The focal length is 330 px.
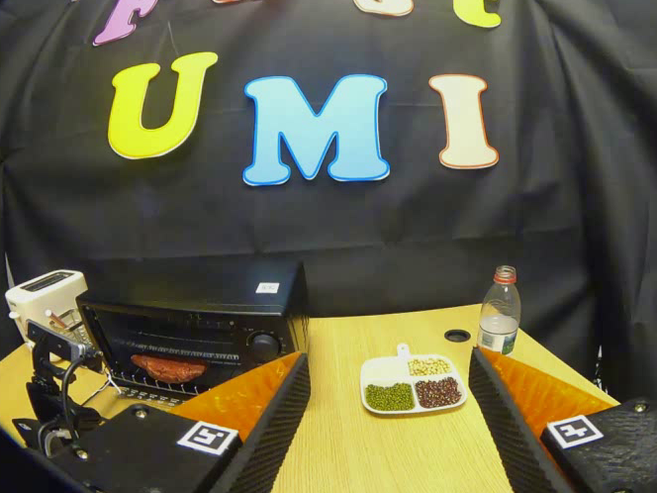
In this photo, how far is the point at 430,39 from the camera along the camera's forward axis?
25.17 inches

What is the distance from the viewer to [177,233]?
0.729 m

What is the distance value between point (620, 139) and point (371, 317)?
0.835 meters

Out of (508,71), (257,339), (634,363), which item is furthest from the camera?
(508,71)

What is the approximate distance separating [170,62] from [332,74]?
451mm

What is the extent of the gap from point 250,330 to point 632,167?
0.920m

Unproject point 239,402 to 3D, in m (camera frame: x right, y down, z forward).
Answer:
(-0.036, 0.066, 0.103)

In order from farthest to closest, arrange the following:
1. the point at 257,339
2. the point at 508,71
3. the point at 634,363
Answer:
1. the point at 508,71
2. the point at 634,363
3. the point at 257,339

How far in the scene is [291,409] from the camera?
0.115 metres

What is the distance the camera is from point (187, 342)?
1.253 feet

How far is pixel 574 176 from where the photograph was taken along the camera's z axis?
2.225ft

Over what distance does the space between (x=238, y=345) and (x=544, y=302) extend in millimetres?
786

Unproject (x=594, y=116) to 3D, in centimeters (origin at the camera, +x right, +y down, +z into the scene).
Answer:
(70.5, -39.7, 56.7)

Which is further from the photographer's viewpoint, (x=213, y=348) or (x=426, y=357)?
(x=426, y=357)

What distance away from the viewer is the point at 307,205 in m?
0.716

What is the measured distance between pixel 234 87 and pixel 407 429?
0.836m

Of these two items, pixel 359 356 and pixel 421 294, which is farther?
pixel 421 294

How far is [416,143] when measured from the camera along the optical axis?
27.10 inches

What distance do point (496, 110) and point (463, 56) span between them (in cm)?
19.3

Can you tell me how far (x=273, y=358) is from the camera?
1.211 ft

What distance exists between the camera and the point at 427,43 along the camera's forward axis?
0.641m

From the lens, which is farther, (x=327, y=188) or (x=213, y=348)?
(x=327, y=188)

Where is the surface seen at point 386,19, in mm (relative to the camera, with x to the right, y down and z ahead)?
(121, -676, 628)
